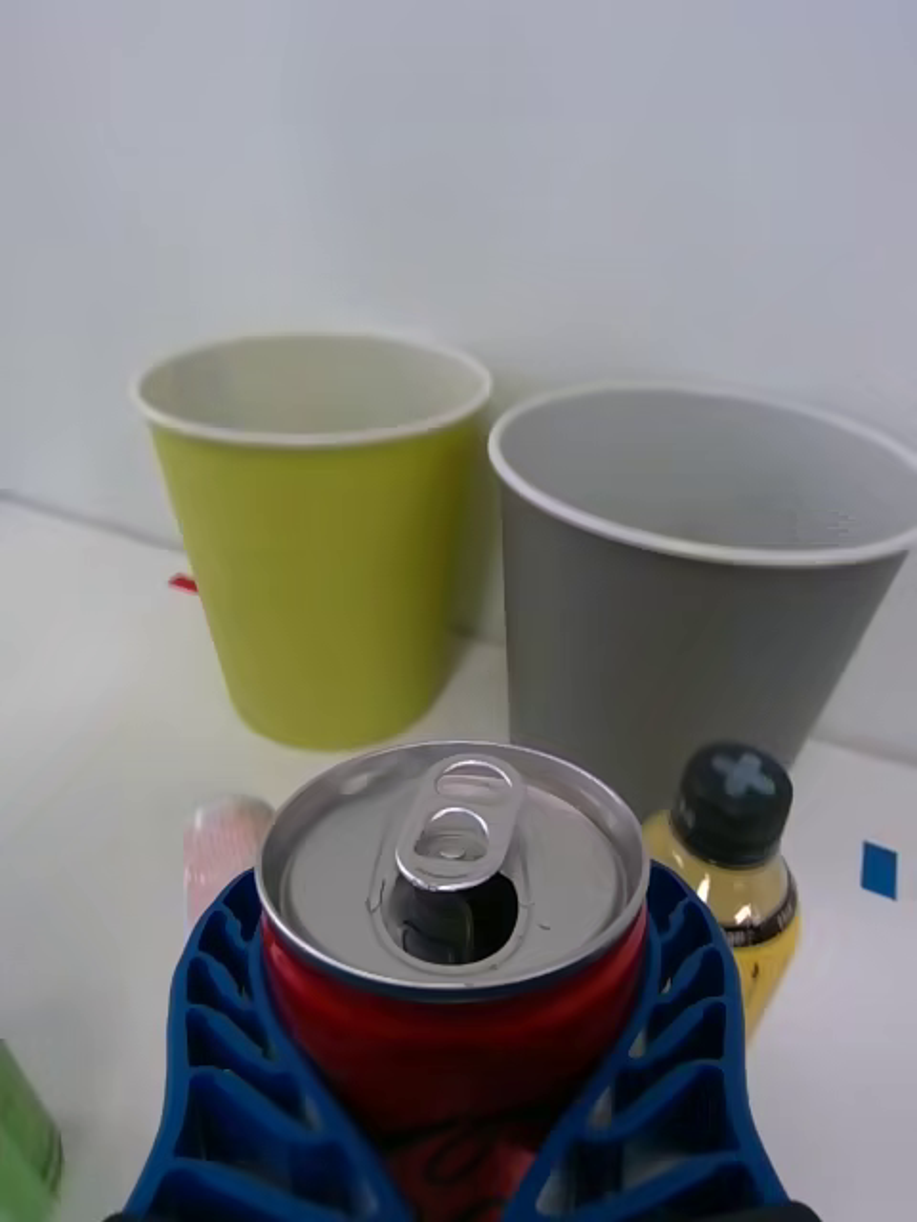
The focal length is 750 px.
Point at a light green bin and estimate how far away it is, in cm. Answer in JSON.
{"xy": [316, 547], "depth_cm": 41.1}
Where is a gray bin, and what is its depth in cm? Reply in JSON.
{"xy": [688, 611], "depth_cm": 30.3}
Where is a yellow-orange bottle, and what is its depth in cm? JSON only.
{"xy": [738, 883], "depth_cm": 21.8}
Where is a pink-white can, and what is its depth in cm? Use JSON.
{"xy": [226, 850], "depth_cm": 38.1}
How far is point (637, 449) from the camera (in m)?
0.44
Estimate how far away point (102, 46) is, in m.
0.48
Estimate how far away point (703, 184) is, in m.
0.39
